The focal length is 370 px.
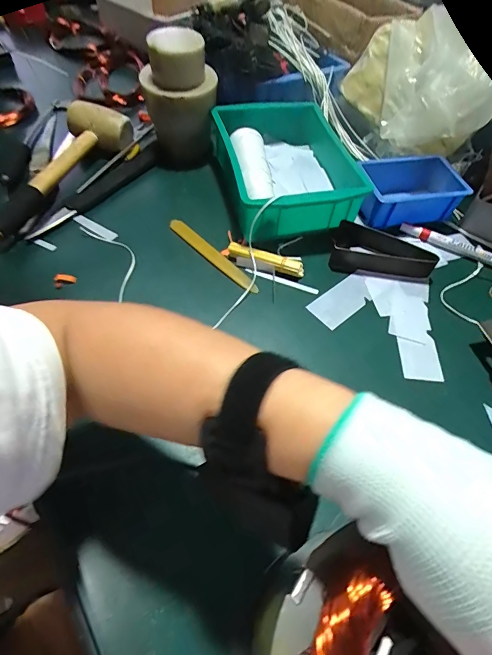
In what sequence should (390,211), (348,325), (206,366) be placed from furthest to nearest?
(390,211), (348,325), (206,366)

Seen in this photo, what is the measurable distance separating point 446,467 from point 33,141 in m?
0.677

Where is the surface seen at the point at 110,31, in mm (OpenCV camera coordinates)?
(-276, -605, 762)

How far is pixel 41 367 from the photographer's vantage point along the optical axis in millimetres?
198

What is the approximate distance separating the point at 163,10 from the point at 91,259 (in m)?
0.821

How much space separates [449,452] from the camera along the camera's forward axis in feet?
0.496

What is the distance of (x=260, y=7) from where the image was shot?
52.6cm

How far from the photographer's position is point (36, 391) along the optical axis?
0.635 ft

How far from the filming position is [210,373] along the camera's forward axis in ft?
0.633

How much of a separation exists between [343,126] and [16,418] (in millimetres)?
662

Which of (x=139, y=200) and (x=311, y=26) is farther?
(x=311, y=26)

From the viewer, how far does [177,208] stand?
0.566 metres

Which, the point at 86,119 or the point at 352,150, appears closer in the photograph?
the point at 86,119

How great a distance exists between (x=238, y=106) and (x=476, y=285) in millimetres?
426

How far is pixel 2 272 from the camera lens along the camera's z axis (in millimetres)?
481

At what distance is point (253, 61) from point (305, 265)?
329 millimetres

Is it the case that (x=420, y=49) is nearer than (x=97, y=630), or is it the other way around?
(x=97, y=630)

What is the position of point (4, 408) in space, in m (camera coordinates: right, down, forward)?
(-0.116, 0.039, 0.179)

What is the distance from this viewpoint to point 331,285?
0.478m

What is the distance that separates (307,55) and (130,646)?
787 millimetres

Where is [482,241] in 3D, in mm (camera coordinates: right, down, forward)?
(348, -127, 550)

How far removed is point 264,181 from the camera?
0.517 metres

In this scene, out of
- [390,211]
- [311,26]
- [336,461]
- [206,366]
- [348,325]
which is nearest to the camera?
[336,461]
